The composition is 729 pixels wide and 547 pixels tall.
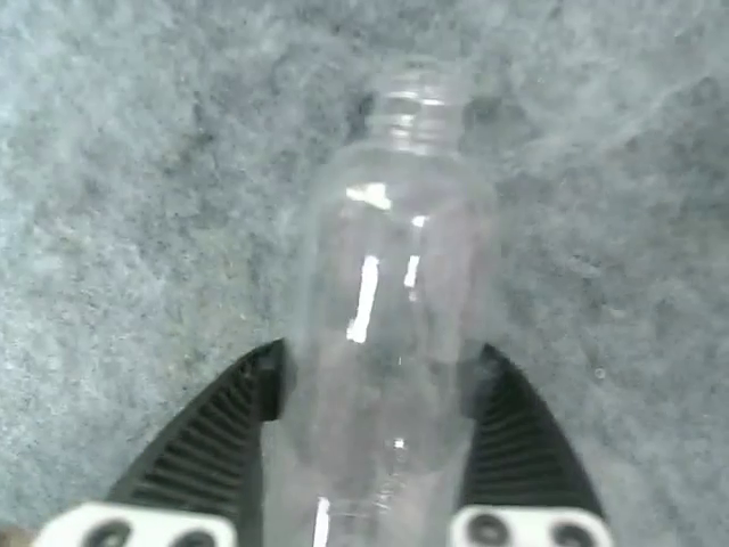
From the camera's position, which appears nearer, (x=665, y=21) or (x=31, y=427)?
(x=665, y=21)

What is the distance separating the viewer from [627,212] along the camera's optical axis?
12.3cm

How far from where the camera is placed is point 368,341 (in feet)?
0.412

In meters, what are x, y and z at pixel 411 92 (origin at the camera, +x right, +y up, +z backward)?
(0.009, 0.043, -0.123)

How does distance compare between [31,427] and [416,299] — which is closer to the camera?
[416,299]

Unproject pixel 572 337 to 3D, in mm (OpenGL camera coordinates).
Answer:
(49, -16, -129)

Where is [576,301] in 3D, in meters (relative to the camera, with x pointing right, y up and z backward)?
(0.050, -0.007, -0.127)

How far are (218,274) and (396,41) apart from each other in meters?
0.075

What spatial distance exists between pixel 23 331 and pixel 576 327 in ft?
0.502

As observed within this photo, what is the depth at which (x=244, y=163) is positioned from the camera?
0.133 meters

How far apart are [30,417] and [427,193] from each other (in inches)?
5.27

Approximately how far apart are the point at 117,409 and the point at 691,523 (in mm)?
159

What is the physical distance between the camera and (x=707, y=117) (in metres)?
0.118

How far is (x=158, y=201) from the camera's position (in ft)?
0.450

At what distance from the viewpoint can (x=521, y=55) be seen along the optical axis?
0.121 meters

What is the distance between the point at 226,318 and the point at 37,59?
0.279 ft

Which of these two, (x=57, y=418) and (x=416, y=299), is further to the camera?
(x=57, y=418)

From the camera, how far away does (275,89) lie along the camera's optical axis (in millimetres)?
129

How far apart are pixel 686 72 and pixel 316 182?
0.089 m

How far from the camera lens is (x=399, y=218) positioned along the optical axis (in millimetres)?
122

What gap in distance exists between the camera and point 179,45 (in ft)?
0.429
